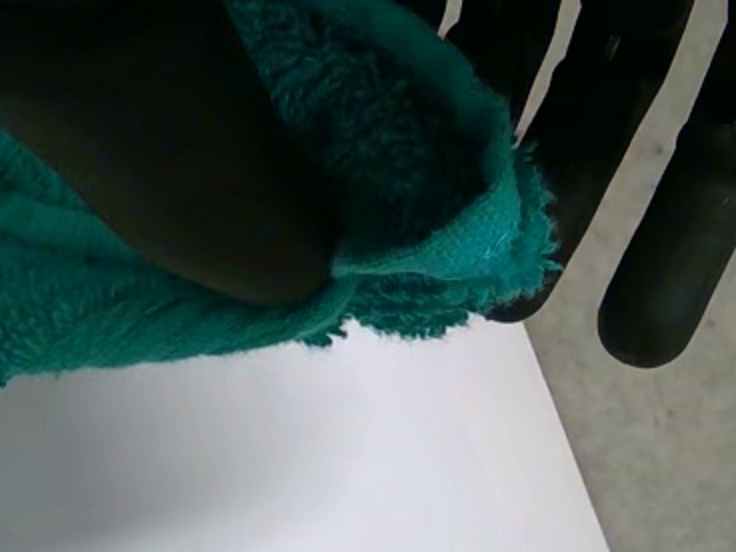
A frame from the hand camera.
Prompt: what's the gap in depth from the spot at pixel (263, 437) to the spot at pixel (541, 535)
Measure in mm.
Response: 183

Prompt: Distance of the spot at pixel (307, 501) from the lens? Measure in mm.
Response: 341

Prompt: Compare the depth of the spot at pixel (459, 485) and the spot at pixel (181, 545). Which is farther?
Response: spot at pixel (459, 485)

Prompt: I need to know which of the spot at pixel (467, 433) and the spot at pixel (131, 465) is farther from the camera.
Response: spot at pixel (467, 433)

